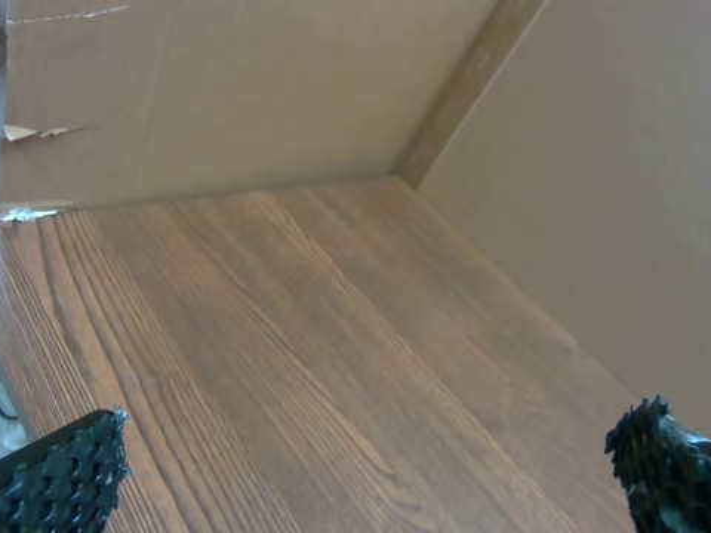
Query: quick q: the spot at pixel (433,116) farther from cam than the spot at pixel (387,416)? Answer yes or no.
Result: yes
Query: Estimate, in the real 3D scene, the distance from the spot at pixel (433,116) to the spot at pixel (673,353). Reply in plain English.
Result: Straight-line distance, the spot at pixel (433,116) to the spot at pixel (673,353): 62.0 centimeters.
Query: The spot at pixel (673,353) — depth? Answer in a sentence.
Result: From the lens, the spot at pixel (673,353) is about 79.7 centimeters away.
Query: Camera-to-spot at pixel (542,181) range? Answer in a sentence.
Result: The range from the camera to the spot at pixel (542,181) is 88.0 centimeters.
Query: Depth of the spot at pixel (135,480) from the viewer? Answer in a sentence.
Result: The spot at pixel (135,480) appears at a camera distance of 39.2 centimeters.
